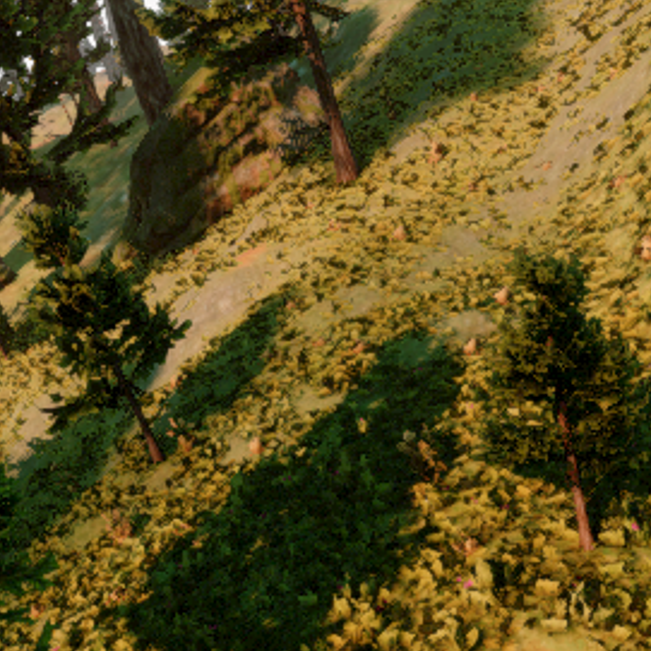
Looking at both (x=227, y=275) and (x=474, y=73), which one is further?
(x=474, y=73)

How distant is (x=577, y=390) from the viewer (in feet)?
28.1

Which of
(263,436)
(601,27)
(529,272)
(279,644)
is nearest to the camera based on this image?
(529,272)

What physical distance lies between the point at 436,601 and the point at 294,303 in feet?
39.3

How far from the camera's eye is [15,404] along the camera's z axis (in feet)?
93.3

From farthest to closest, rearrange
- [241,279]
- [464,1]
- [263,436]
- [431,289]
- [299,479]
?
[464,1] > [241,279] > [431,289] > [263,436] > [299,479]

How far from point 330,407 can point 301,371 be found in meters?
2.23

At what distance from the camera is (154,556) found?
13.6m

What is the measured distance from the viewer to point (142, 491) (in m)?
17.1

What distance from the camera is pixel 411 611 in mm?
9214

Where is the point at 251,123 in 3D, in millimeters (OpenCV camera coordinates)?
(-3238, -8184, 32891)

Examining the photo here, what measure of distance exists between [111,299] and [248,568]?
309 inches

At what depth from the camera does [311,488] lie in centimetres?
1268

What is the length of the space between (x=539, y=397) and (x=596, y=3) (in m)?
24.4

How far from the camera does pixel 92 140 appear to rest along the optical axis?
30.4 meters

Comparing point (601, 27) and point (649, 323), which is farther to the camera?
point (601, 27)

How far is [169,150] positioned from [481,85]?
41.6 ft

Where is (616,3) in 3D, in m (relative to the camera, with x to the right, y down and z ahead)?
(9.16, -10.10, 26.73)

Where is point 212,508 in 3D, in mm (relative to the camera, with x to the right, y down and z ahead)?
(-2154, 3471, 14022)

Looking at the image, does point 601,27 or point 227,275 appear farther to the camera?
point 601,27

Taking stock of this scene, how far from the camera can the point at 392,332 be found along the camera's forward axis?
16.7 m

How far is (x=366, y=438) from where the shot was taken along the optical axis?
13.3m

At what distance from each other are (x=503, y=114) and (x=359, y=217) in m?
6.30
